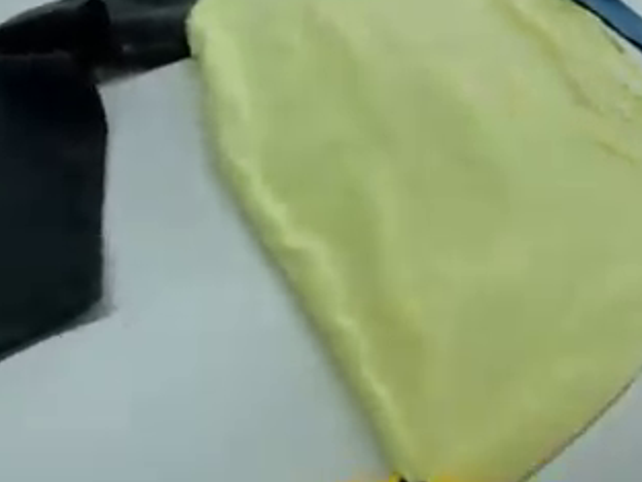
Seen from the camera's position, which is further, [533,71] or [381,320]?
[533,71]

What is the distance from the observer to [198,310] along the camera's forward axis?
0.459ft

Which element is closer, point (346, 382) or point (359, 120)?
point (346, 382)

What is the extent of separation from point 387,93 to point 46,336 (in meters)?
0.18

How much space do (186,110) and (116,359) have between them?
0.11 metres

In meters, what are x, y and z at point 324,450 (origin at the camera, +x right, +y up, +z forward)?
(-0.001, -0.062, 0.120)

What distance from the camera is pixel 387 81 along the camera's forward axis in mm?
209

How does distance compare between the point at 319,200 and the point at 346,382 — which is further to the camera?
the point at 319,200

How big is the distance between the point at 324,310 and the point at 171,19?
0.19m

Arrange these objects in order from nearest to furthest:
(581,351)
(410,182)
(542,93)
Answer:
(581,351) < (410,182) < (542,93)

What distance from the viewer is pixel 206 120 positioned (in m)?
0.18

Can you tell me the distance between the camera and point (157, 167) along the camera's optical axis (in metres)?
0.17

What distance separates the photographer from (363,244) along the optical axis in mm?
158

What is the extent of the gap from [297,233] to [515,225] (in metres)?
0.09

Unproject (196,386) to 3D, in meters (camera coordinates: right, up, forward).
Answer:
(-0.040, -0.043, 0.127)

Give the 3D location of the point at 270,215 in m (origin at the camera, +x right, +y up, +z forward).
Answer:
(-0.019, 0.010, 0.161)

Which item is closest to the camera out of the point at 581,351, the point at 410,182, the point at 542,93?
the point at 581,351

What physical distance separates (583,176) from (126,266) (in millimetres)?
214

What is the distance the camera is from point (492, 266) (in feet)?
0.52

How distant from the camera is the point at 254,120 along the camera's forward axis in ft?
0.60

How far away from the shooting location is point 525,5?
298 millimetres

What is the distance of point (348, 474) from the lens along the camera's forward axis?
0.12 metres

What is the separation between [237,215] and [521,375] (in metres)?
0.12
